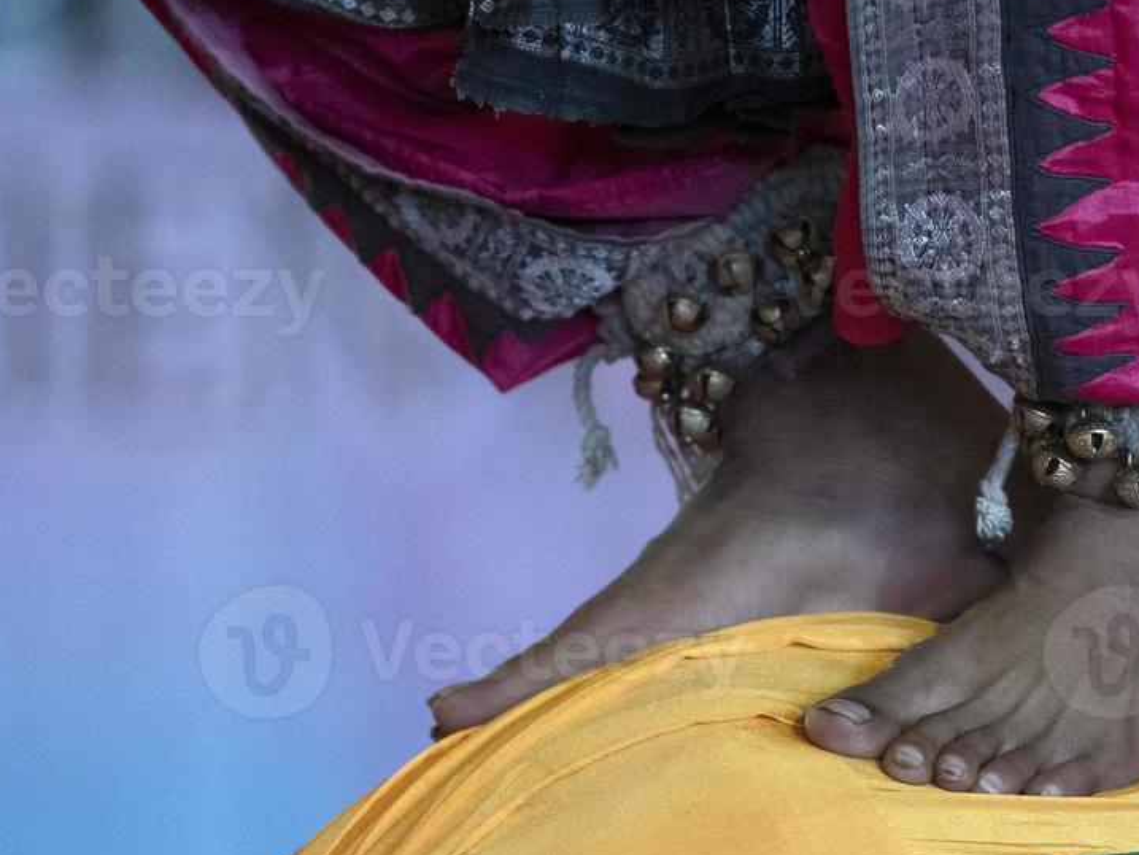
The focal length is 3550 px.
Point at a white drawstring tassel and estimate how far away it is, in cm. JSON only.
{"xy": [590, 421], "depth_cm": 129.8}
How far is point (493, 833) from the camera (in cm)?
100.8
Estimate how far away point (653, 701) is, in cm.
103.8
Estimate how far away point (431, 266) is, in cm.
122.0
